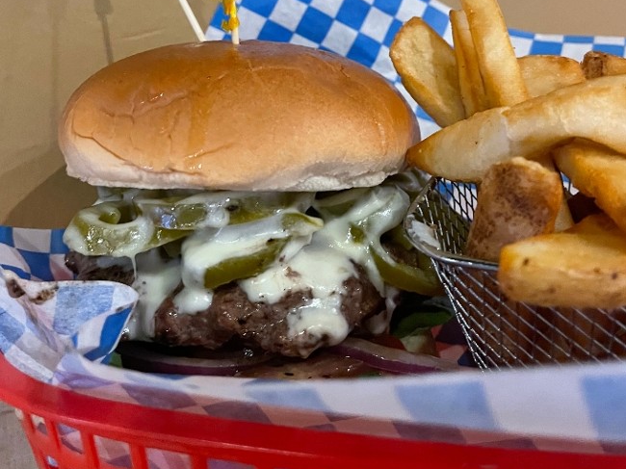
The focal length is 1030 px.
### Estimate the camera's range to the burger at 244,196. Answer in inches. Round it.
Its depth is about 12 inches.

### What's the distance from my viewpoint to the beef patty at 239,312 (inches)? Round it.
The depth is 12 inches.

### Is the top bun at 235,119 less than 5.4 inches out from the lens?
No

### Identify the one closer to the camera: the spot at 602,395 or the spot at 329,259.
The spot at 602,395 is closer.

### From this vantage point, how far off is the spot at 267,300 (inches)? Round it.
It's 12 inches away.

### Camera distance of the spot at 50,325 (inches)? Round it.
The camera is 11 inches from the spot at 50,325.

